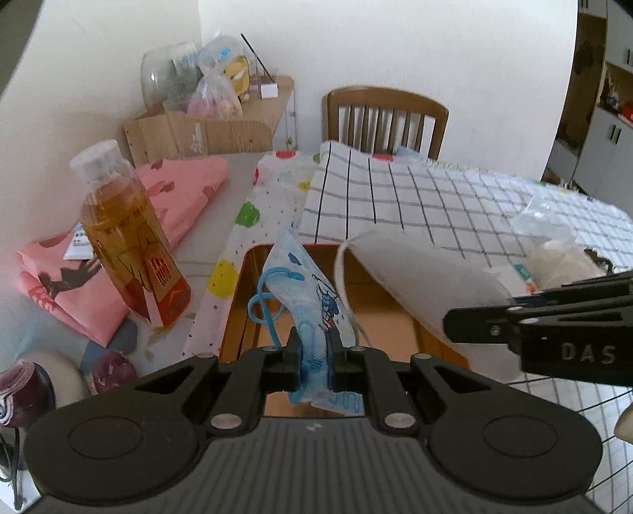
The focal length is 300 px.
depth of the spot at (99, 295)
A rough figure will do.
283mm
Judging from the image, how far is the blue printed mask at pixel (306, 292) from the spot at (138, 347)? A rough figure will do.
225mm
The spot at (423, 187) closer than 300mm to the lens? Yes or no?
no
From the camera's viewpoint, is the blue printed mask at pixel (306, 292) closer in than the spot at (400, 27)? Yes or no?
yes
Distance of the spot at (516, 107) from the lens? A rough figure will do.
965mm
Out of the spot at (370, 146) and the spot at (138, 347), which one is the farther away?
the spot at (370, 146)
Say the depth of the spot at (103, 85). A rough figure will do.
425mm
